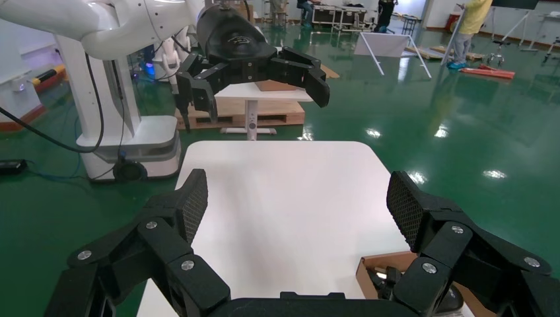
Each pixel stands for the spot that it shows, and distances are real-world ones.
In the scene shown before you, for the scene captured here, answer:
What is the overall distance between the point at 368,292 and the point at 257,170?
0.41m

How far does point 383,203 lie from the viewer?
65.2 centimetres

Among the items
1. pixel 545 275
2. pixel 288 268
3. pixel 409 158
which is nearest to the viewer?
pixel 545 275

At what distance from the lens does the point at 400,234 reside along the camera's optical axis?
575 mm

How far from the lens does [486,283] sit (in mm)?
93

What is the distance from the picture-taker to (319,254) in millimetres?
543

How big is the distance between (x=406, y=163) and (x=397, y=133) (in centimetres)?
47.8

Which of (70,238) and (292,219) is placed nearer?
(292,219)

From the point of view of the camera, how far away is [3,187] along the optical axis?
68.66 inches

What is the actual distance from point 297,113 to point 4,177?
2.10 m

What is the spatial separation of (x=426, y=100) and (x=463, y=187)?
1.54 meters

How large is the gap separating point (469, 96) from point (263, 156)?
337.9 cm

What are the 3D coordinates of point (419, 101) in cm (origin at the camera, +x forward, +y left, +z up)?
(313.3, -150.6, 65.9)

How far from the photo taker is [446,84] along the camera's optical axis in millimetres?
3584

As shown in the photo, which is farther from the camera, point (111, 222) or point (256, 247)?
point (111, 222)

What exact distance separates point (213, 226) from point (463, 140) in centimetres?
251.3

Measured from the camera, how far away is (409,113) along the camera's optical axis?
2.88 meters

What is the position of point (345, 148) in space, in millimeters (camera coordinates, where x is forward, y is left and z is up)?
(845, -185, 37)

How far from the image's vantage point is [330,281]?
49.6 centimetres

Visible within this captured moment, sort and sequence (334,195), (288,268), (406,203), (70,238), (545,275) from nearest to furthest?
(545,275) < (406,203) < (288,268) < (334,195) < (70,238)

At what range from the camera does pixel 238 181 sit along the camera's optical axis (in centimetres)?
72.9

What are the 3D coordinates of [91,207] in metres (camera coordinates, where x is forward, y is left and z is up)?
(1.596, 1.064, -0.254)

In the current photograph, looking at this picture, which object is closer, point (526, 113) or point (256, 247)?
point (256, 247)
